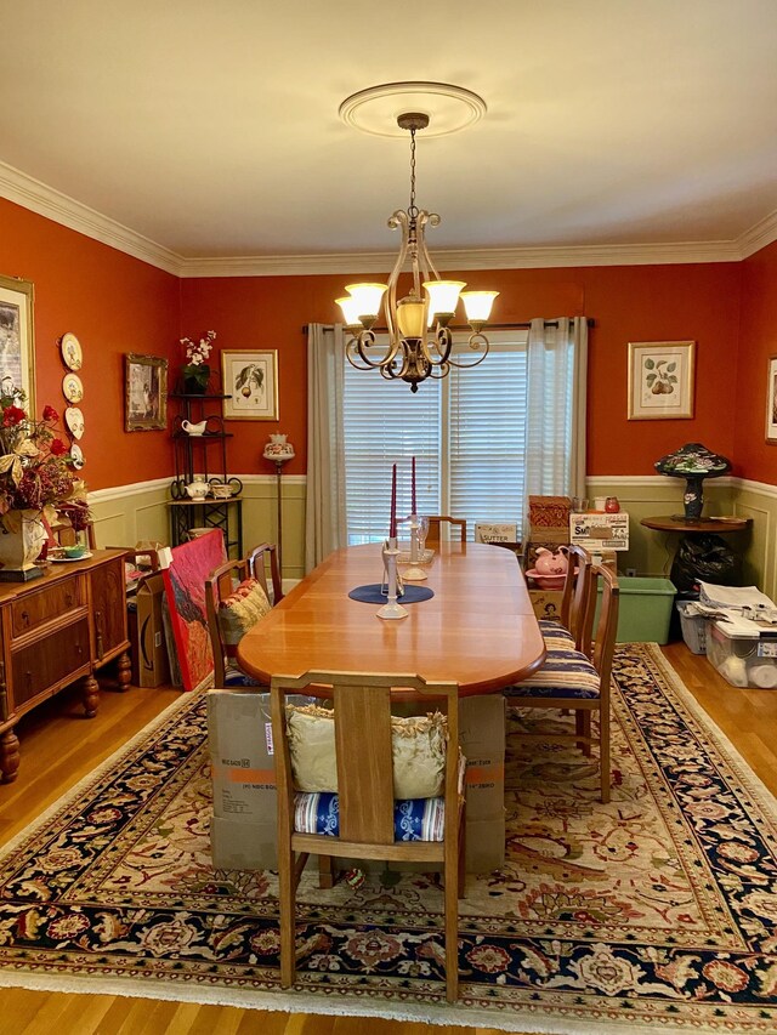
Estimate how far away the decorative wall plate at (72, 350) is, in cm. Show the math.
Opposite edges: (67, 332), (74, 372)
Physical size ≈ 23.4 cm
Apparent size = √((74 - 67)² + (372 - 332)²) = 41 px
Focal length ≈ 790 px
Distance = focal length · physical size / apparent size = 790 · 23.4 / 41 = 450.9 cm
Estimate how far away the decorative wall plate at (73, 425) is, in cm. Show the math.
Opposite edges: (74, 407), (77, 440)
Physical size ≈ 19.7 cm
Apparent size = √((77 - 74)² + (440 - 407)²) = 33 px
Distance = focal length · physical size / apparent size = 790 · 19.7 / 33 = 471.6 cm
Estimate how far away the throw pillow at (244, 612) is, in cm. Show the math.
Opposite edges: (266, 592), (222, 639)
Physical size ≈ 24.5 cm
Apparent size = √((266 - 222)² + (639 - 592)²) = 64 px
Distance = focal length · physical size / apparent size = 790 · 24.5 / 64 = 302.4 cm
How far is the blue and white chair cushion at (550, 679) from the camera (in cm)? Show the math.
Opposite edges: (507, 690), (600, 693)
Physical size ≈ 35.2 cm
Apparent size = √((600 - 507)² + (693 - 690)²) = 93 px
Distance = focal length · physical size / apparent size = 790 · 35.2 / 93 = 299.0 cm
